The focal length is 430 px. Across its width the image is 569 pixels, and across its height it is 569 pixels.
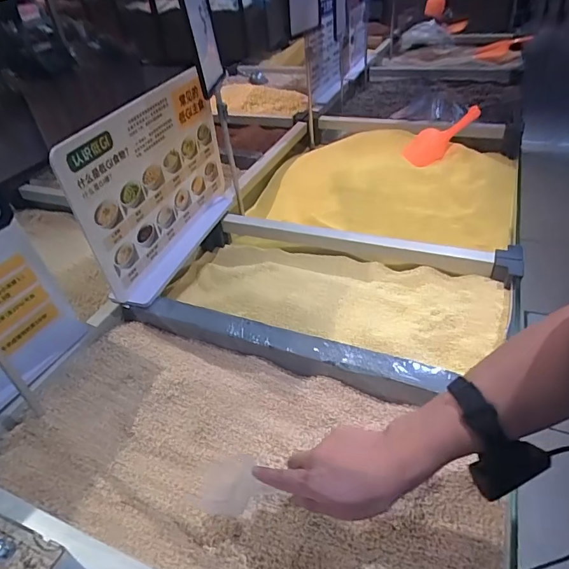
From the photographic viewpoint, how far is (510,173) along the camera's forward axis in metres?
1.186

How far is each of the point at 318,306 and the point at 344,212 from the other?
31.7 cm

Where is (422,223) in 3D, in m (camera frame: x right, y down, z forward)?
(0.319, -0.142, 0.983)

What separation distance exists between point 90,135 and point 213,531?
581 mm

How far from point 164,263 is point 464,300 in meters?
0.604

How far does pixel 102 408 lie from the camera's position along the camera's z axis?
0.663 meters

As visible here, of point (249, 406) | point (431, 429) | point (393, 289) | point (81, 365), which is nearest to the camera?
point (431, 429)

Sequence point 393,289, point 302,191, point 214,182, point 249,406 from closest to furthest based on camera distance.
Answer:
point 249,406
point 393,289
point 214,182
point 302,191

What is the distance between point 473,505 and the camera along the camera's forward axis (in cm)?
51.2

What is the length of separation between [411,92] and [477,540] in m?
1.943

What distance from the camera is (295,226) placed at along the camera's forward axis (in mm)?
957

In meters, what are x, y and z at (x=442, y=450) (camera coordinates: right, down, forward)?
(0.148, 0.157, 0.401)

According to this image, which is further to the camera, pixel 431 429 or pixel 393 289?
pixel 393 289

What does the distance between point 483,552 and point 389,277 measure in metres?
0.534

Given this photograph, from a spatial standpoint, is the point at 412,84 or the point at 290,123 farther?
the point at 412,84

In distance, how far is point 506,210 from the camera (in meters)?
1.048

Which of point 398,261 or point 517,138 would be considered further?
point 517,138

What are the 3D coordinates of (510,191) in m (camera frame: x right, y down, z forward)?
(0.578, -0.239, 1.092)

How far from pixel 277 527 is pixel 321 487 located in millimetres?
145

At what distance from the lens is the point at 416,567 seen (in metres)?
0.470

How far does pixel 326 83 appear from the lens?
176.5cm

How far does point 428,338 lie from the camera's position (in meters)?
0.751

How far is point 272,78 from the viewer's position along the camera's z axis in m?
1.985
